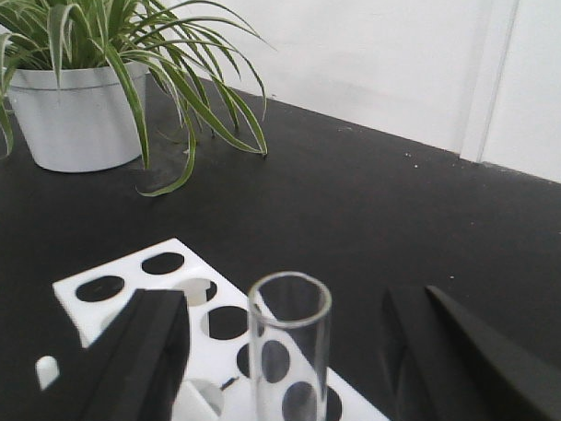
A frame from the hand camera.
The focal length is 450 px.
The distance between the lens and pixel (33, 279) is 38.9 centimeters.
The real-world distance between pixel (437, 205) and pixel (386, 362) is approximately 44.3 centimeters.
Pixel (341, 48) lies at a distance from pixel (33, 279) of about 57.2 centimeters.
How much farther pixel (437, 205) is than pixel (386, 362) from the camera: 41.3 centimeters.
